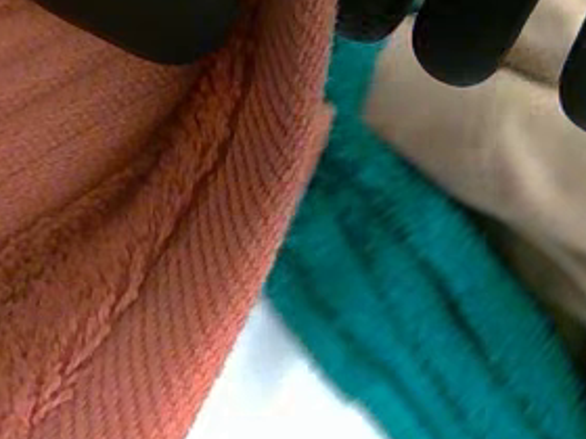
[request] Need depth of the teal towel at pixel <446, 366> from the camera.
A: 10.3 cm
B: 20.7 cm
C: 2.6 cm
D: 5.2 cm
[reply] B
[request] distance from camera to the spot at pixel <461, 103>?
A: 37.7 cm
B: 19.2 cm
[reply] B
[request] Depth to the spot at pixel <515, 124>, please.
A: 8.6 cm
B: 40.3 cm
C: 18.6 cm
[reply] C
